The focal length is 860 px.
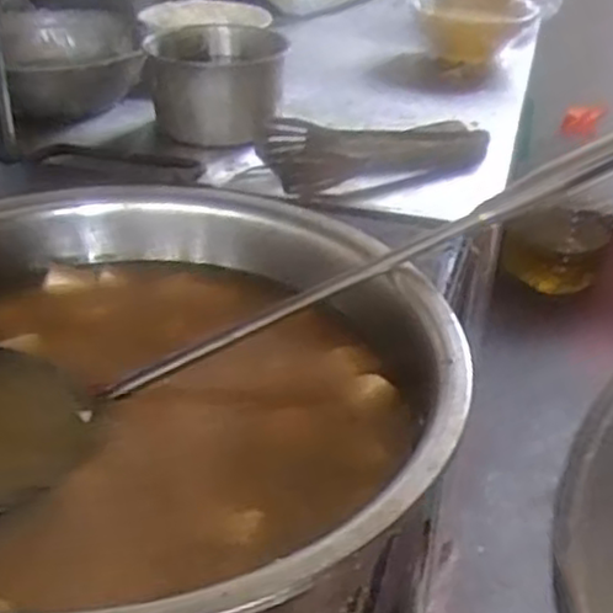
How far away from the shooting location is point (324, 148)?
0.806 meters

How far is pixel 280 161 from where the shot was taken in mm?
815

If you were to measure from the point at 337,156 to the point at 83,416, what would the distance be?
1.645 ft

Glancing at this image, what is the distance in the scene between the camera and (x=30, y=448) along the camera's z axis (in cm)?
33.4

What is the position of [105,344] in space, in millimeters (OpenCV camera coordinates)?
(-93, 17, 396)

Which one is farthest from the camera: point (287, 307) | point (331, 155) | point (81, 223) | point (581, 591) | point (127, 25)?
point (127, 25)

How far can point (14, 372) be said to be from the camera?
37.6 centimetres

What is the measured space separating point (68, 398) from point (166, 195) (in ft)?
0.441

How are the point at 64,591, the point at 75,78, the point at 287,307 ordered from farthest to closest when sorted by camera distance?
the point at 75,78, the point at 287,307, the point at 64,591

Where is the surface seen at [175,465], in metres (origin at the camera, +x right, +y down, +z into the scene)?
(-0.050, 0.061, 0.328)

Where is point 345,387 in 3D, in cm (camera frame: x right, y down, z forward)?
(1.7, 3.5, 37.5)

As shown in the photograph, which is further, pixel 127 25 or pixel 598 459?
pixel 127 25

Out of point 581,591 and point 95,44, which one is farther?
point 95,44

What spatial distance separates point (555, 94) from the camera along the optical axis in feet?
7.680

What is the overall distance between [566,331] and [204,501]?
5.492 feet

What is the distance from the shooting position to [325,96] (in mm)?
1047

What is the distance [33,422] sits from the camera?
13.66 inches

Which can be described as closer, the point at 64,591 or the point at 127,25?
the point at 64,591

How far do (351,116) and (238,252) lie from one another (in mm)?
588

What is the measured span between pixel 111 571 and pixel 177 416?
0.081 meters

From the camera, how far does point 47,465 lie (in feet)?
1.063

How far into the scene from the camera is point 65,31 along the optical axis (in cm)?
104.1

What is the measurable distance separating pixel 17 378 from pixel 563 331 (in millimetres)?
1650
